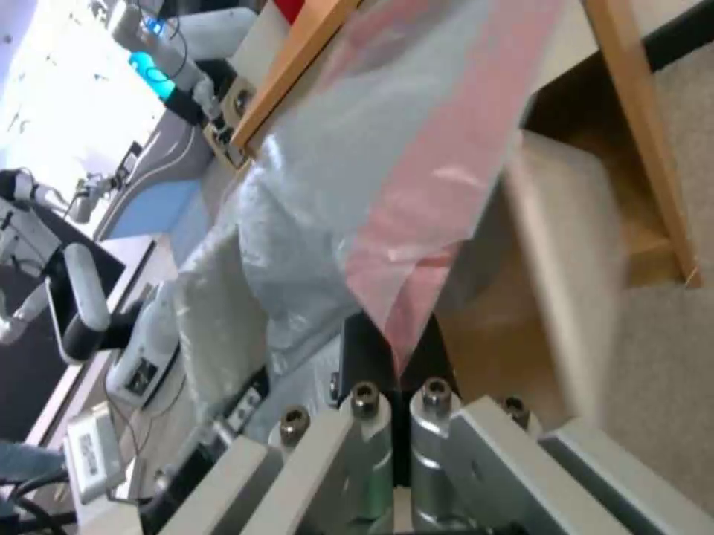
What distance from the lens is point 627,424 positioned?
1.366 feet

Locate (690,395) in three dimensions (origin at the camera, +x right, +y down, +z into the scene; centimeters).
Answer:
(36.2, 10.5, 38.9)

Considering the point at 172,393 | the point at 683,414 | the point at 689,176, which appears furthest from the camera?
the point at 172,393

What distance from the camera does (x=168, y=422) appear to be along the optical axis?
1486 mm

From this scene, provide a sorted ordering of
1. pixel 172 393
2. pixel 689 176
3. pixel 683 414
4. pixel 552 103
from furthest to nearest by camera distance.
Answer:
1. pixel 172 393
2. pixel 552 103
3. pixel 689 176
4. pixel 683 414

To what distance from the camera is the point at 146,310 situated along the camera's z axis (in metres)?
1.855

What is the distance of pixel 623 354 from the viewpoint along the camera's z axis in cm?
45.2

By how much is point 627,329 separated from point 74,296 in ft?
6.894

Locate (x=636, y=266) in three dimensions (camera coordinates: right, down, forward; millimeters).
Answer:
(358, -2, 460)

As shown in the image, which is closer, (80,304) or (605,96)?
(605,96)

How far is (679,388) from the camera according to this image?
1.306 feet

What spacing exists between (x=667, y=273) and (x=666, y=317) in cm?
4.2

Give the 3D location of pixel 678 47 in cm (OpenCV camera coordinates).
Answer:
(51.5, -26.7, 57.4)

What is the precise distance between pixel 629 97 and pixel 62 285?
2201 mm

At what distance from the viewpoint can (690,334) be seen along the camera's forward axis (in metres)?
0.412

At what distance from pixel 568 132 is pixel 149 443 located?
68.94 inches

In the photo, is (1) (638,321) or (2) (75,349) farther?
(2) (75,349)

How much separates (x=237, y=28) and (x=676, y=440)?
5.232 ft

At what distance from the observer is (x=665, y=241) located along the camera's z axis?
0.419 m

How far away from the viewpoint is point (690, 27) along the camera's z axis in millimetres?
558

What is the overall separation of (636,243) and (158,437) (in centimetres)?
167.9

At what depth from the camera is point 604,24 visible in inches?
11.71
